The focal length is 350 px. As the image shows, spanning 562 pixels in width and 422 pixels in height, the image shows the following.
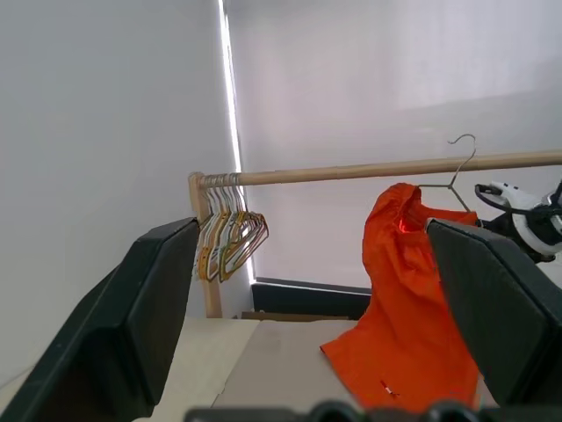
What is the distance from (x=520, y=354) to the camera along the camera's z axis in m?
0.067

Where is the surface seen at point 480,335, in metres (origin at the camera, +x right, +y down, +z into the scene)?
(0.047, 0.029, 0.080)

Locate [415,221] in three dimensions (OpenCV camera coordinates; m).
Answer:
(0.240, 0.022, 0.613)

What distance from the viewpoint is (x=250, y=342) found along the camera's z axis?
701 mm

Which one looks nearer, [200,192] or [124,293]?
[124,293]

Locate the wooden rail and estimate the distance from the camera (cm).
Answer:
(350, 173), 68.2 cm

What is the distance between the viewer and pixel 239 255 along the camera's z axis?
32.52 inches

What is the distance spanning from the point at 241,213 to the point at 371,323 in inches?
15.80

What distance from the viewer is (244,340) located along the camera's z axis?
2.336 ft

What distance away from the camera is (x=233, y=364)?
2.080ft

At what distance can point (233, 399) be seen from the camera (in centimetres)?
53.9

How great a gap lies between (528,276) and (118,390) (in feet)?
0.277

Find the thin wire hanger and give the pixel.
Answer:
(453,177)

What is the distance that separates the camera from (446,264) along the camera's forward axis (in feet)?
0.319

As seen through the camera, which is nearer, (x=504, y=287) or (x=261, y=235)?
(x=504, y=287)

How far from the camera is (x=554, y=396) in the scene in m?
0.062

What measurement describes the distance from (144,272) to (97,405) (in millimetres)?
26

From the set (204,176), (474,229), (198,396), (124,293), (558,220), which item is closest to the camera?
(124,293)

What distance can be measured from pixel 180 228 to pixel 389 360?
0.594m
